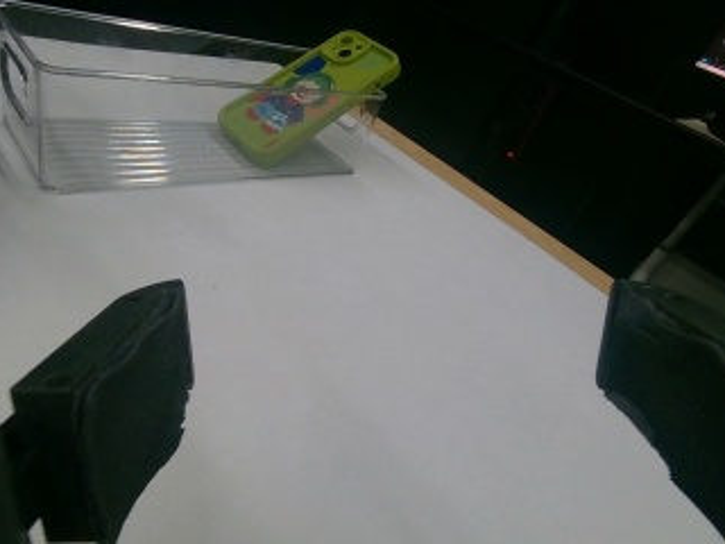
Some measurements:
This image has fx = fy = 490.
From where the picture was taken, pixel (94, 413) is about 0.06m away.
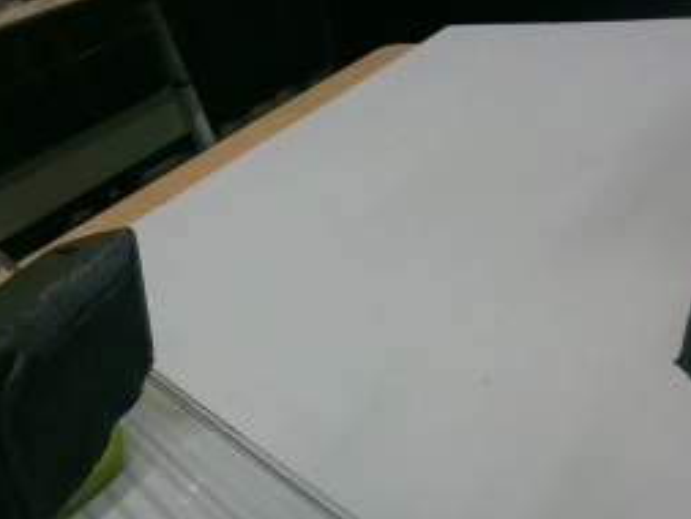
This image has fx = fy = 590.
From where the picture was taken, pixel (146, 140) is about 1.85m away.
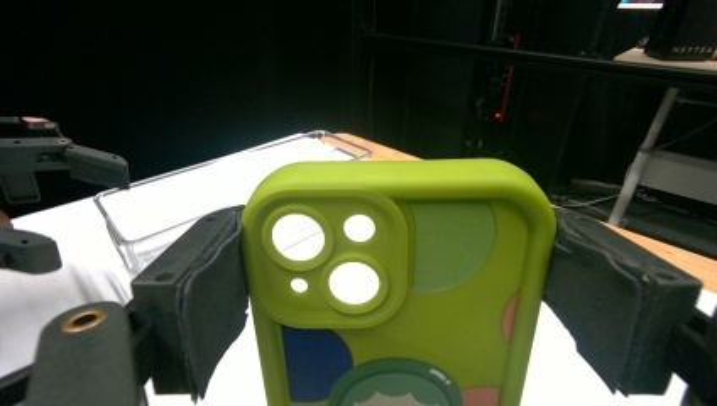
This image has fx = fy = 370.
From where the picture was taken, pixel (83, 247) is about 0.37m away.
